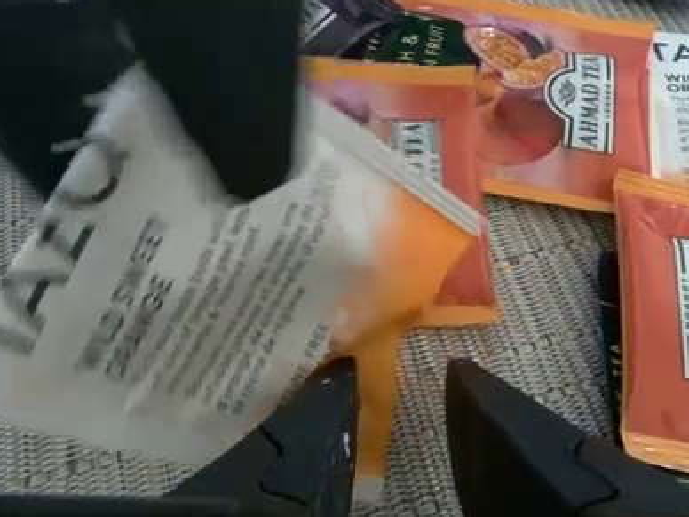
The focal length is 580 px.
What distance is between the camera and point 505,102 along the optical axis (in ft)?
0.445

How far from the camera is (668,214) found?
0.123 meters

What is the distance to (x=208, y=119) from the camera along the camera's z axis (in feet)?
0.209

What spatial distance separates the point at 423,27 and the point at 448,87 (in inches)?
0.81

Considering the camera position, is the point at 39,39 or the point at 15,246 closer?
the point at 39,39

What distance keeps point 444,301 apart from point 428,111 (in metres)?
0.046

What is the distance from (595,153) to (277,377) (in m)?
0.087

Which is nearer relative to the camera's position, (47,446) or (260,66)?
(260,66)

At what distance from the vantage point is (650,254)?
117 millimetres

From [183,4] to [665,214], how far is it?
0.356ft

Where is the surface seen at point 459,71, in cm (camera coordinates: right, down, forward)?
(2.7, -4.5, 13.9)

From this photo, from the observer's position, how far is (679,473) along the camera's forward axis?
102mm

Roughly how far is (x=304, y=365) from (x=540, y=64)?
0.313 ft

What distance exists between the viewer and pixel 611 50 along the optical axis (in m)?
0.146

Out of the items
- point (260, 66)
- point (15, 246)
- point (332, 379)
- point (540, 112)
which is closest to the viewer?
point (260, 66)

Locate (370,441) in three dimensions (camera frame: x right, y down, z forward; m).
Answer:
(0.005, 0.033, 0.102)

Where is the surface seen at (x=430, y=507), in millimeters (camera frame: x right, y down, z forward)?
(15, 43, 98)

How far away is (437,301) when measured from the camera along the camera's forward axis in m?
0.113

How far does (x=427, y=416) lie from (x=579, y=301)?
0.134 feet

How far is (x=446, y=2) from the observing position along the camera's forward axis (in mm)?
151

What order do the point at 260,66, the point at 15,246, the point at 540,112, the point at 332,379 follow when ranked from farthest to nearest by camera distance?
the point at 540,112 → the point at 15,246 → the point at 332,379 → the point at 260,66

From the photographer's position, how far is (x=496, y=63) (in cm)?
14.2

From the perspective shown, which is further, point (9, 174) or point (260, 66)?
point (9, 174)
